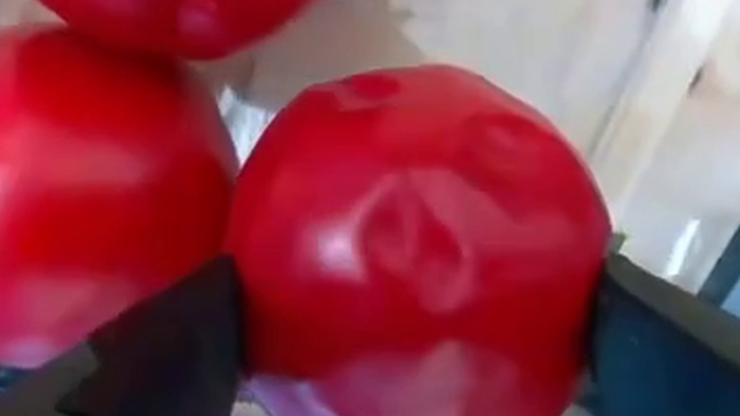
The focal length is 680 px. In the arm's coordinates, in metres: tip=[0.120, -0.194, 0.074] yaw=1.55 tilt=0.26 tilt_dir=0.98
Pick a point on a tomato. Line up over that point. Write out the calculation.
Tomato: at (418, 261)
Where the gripper would land: (417, 289)
Error right in the image ≈ -0.005 m
Error up in the image ≈ 0.018 m
Image right, in the arm's axes = (cos(yaw), sin(yaw)) = (cos(1.55), sin(1.55)) = (0.021, 1.000)
Image up, in the arm's axes = (-sin(yaw), cos(yaw)) = (-1.000, 0.021)
Move = error right * image right + error up * image up = -0.005 * (0.021, 1.000) + 0.018 * (-1.000, 0.021) = (-0.018, -0.005) m
Target = tip + move = (0.120, -0.194) + (-0.018, -0.005) = (0.102, -0.199) m
Length of the move = sqrt((-0.018)^2 + (-0.005)^2) = 0.019 m
Already lined up (within 0.02 m)? 0.019 < 0.02, so yes
